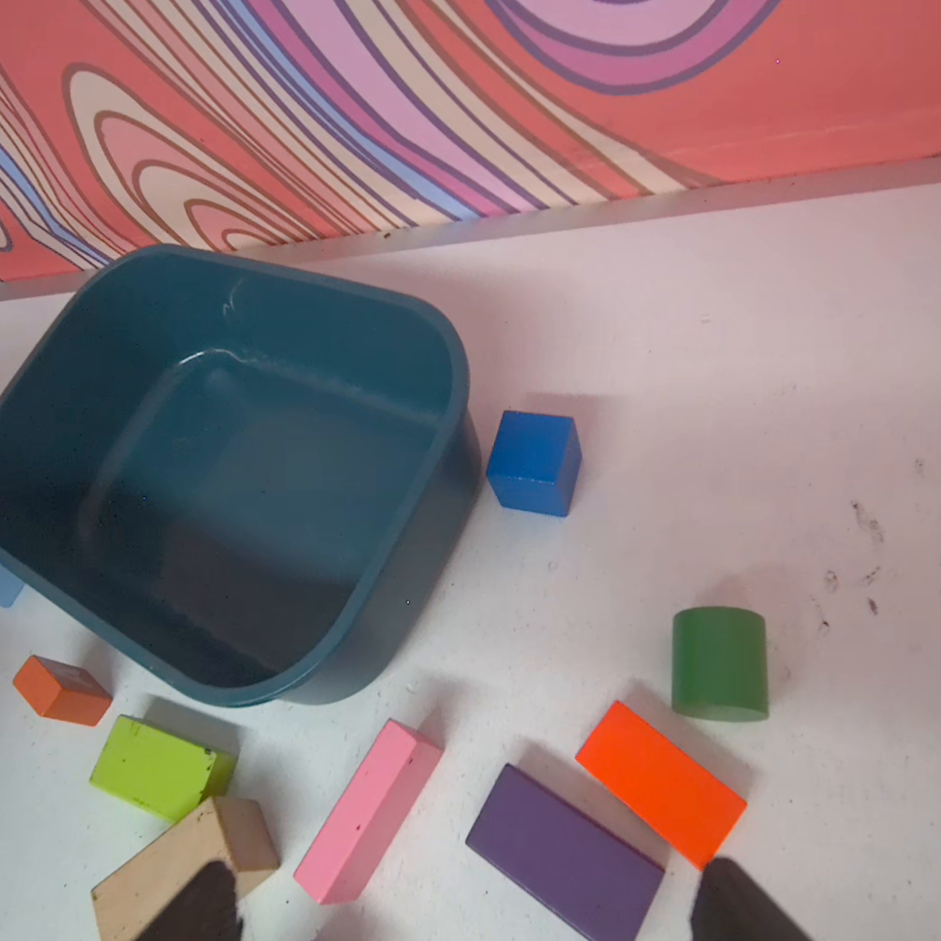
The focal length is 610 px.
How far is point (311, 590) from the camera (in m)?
0.290
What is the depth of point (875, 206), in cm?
27.5
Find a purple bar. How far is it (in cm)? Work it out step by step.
Position in the image: (551, 850)
Endpoints: (539, 901), (595, 821)
Apparent size = sqrt((595 - 539)**2 + (901 - 821)**2) = 98 px
Real size ~ 3.1 cm
Distance = focal length * real size / apparent size = 610 * 3.1 / 98 = 19.3 cm
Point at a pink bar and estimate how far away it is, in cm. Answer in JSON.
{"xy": [350, 846], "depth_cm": 21.6}
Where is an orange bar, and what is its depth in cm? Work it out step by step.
Position in the image: (667, 788)
Endpoints: (637, 813), (685, 754)
Apparent size = sqrt((685 - 637)**2 + (813 - 754)**2) = 76 px
Real size ~ 2.5 cm
Distance = focal length * real size / apparent size = 610 * 2.5 / 76 = 20.1 cm
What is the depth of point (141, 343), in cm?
35.7
